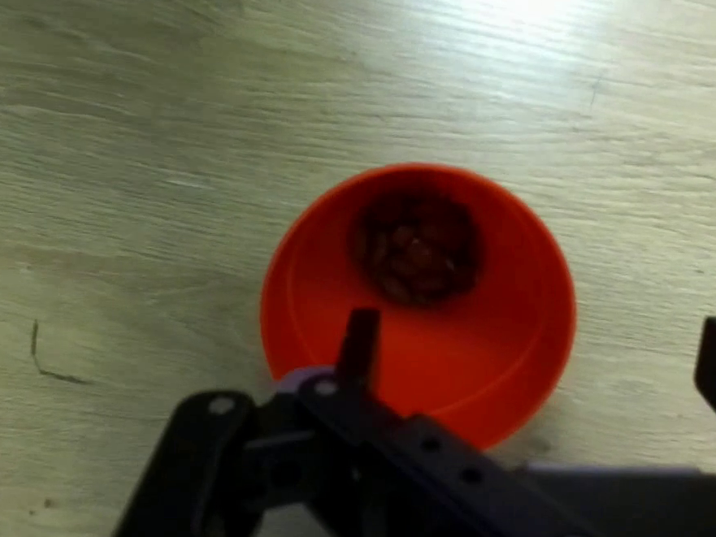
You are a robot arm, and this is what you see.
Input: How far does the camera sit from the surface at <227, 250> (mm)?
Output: I'd say 290 millimeters.
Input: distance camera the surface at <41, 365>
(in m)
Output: 0.309 meters from the camera.
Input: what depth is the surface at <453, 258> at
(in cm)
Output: Roughly 24.7 centimeters.
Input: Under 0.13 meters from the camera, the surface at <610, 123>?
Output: No
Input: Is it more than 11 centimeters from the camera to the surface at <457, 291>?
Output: Yes
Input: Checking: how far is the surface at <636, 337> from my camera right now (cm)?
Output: About 28.1 centimeters.
